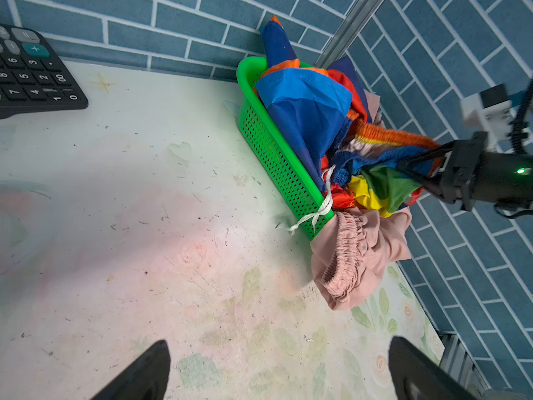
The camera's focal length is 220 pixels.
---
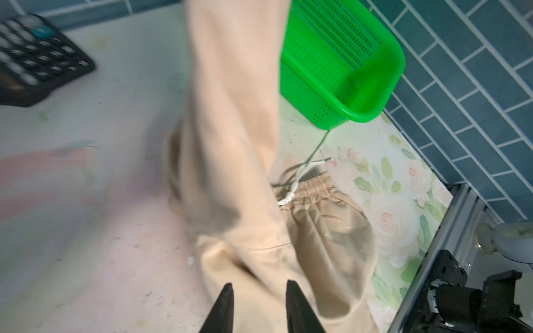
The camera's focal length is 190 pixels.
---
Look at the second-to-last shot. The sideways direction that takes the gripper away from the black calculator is right.
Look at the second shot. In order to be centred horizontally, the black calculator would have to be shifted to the right.
